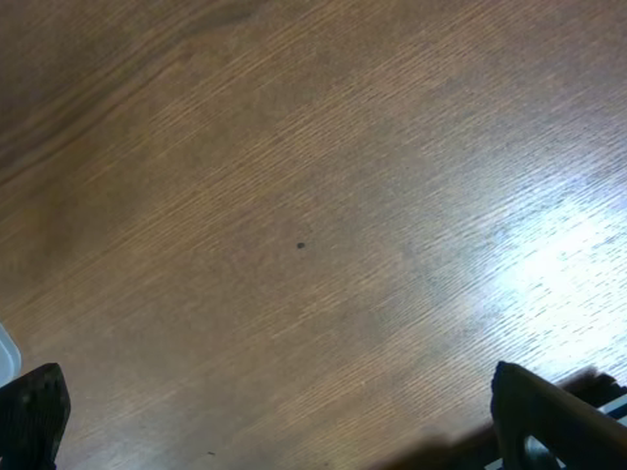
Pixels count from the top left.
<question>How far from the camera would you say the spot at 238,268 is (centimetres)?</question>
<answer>27.8 cm.</answer>
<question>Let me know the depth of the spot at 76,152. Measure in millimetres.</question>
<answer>Approximately 261 mm.</answer>
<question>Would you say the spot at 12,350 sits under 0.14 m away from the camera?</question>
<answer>no</answer>
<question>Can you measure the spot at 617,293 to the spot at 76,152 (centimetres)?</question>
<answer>I'd say 36.3 cm.</answer>
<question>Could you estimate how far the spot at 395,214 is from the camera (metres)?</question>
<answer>It's roughly 0.278 m from the lens.</answer>
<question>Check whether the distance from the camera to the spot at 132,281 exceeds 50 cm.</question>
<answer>no</answer>
